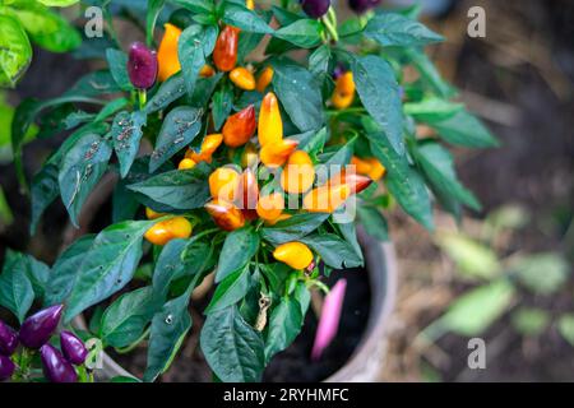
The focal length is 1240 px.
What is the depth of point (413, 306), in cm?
106.9
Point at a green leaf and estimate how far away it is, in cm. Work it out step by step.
Location: (401, 177)
Edges: (365, 117), (431, 228)
Size in the image = √((431 − 365)² + (228 − 117)²) = 129 px
True size ≈ 7.8 cm
Depth = focal length × true size / size in the image = 1240 × 7.8 / 129 = 75.0 cm
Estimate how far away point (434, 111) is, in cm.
78.1
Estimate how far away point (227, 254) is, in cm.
64.9
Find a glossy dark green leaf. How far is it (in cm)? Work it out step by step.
Location: (107, 265)
Edges: (66, 320), (140, 221)
Size in the image = √((140 − 66)² + (320 − 221)²) = 124 px
True size ≈ 6.7 cm
Depth = focal length × true size / size in the image = 1240 × 6.7 / 124 = 67.0 cm
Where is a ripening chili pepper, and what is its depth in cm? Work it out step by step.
Location: (169, 52)
Edges: (163, 80), (171, 24)
Size in the image = √((171 − 163)² + (80 − 24)²) = 57 px
True size ≈ 3.2 cm
Depth = focal length × true size / size in the image = 1240 × 3.2 / 57 = 69.6 cm
